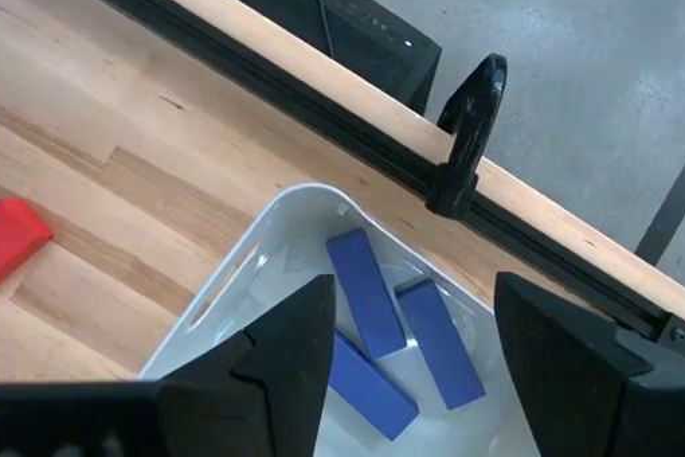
Prompt: from the fingertips, is the red block under 600 mm away
Return JSON.
Response: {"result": true}

Prompt: tcp to the purple bar at (446,360) along the approach axis, how far
(in millimetres) Return JSON.
Response: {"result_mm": 123}

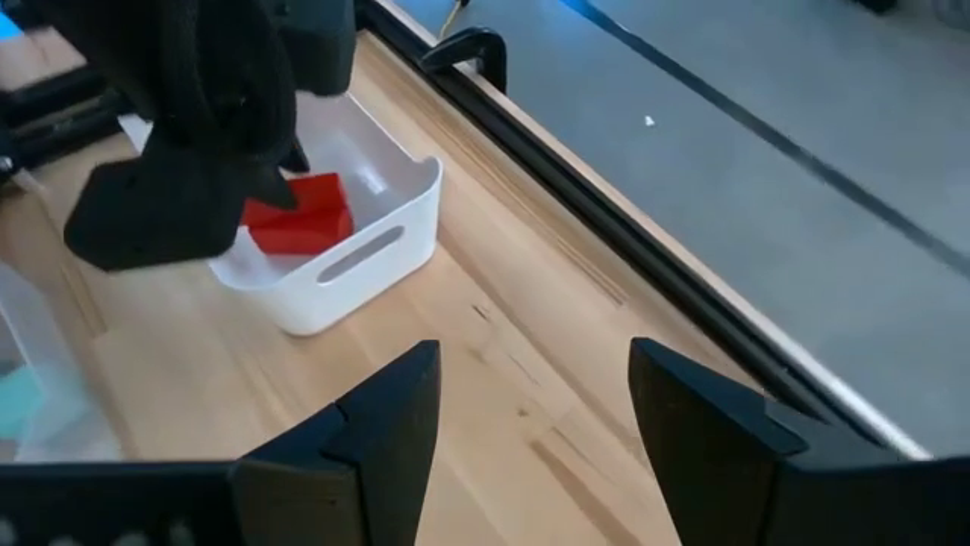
Prompt: from the fingertips, is the white bin at (308,288) under 500 mm away
Return JSON.
Response: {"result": true}

